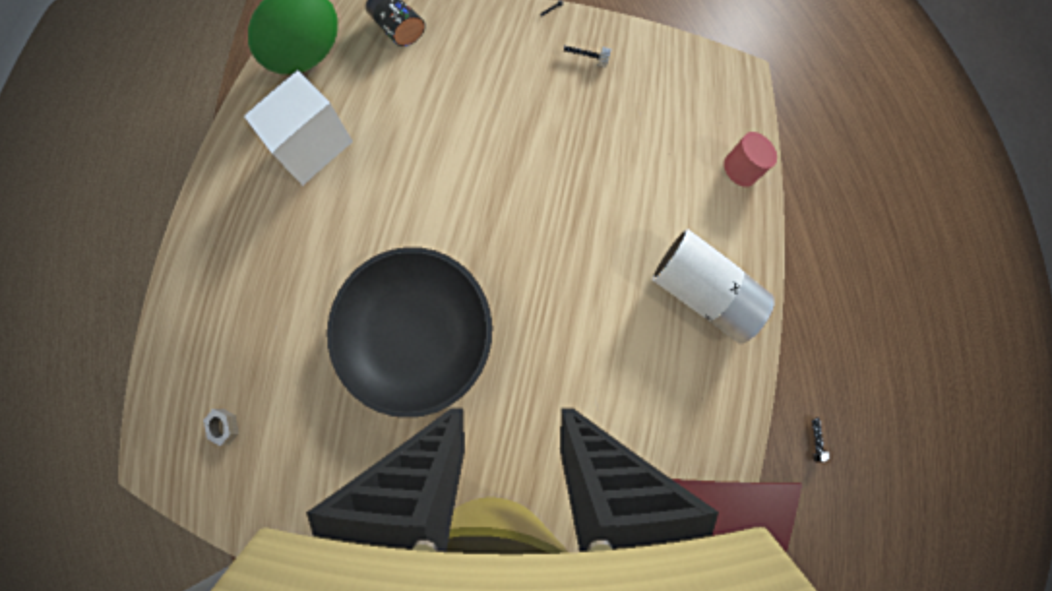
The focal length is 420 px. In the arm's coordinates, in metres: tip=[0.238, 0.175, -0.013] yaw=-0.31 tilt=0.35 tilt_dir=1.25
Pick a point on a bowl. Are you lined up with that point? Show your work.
Bowl: pixel (409, 332)
Where the gripper would land: (511, 418)
Offset right in the image ≈ -0.053 m
Offset up in the image ≈ 0.043 m
Image right, in the arm's axes = (cos(yaw), sin(yaw)) = (cos(-0.31), sin(-0.31)) = (0.952, -0.305)
Image up, in the arm's axes = (-sin(yaw), cos(yaw)) = (0.305, 0.952)
Move = offset right × image right + offset up × image up = -0.053 × (0.952, -0.305) + 0.043 × (0.305, 0.952) = (-0.037, 0.057) m
New position = tip + move = (0.238, 0.175) + (-0.037, 0.057) = (0.201, 0.232) m
Distance to move = √((-0.037)² + 0.057²) = 0.068 m
Lined up (within 0.02 m)? 0.068 ≥ 0.02, so no
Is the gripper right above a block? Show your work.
Block: pixel (299, 126)
Where the gripper would land: (511, 418)
Offset right in the image ≈ -0.116 m
Offset up in the image ≈ 0.150 m
Image right, in the arm's axes = (cos(yaw), sin(yaw)) = (cos(-0.31), sin(-0.31)) = (0.952, -0.305)
Image up, in the arm's axes = (-sin(yaw), cos(yaw)) = (0.305, 0.952)
Move = offset right × image right + offset up × image up = -0.116 × (0.952, -0.305) + 0.150 × (0.305, 0.952) = (-0.065, 0.178) m
New position = tip + move = (0.238, 0.175) + (-0.065, 0.178) = (0.173, 0.353) m
Distance to move = √((-0.065)² + 0.178²) = 0.189 m
Lined up (within 0.02 m)? 0.189 ≥ 0.02, so no
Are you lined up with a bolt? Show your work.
Bolt: pixel (818, 442)
Where the gripper would land: (511, 418)
Offset right in the image ≈ 0.187 m
Offset up in the image ≈ -0.028 m
Image right, in the arm's axes = (cos(yaw), sin(yaw)) = (cos(-0.31), sin(-0.31)) = (0.952, -0.305)
Image up, in the arm's axes = (-sin(yaw), cos(yaw)) = (0.305, 0.952)
Move = offset right × image right + offset up × image up = 0.187 × (0.952, -0.305) + (-0.028) × (0.305, 0.952) = (0.169, -0.084) m
New position = tip + move = (0.238, 0.175) + (0.169, -0.084) = (0.407, 0.091) m
Distance to move = √(0.169² + (-0.084)²) = 0.189 m
Lined up (within 0.02 m)? 0.189 ≥ 0.02, so no
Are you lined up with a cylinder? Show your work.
Cylinder: pixel (750, 159)
Where the gripper would land: (511, 418)
Offset right in the image ≈ 0.141 m
Offset up in the image ≈ 0.141 m
Image right, in the arm's axes = (cos(yaw), sin(yaw)) = (cos(-0.31), sin(-0.31)) = (0.952, -0.305)
Image up, in the arm's axes = (-sin(yaw), cos(yaw)) = (0.305, 0.952)
Move = offset right × image right + offset up × image up = 0.141 × (0.952, -0.305) + 0.141 × (0.305, 0.952) = (0.177, 0.091) m
New position = tip + move = (0.238, 0.175) + (0.177, 0.091) = (0.415, 0.266) m
Distance to move = √(0.177² + 0.091²) = 0.199 m
Lined up (within 0.02 m)? 0.199 ≥ 0.02, so no
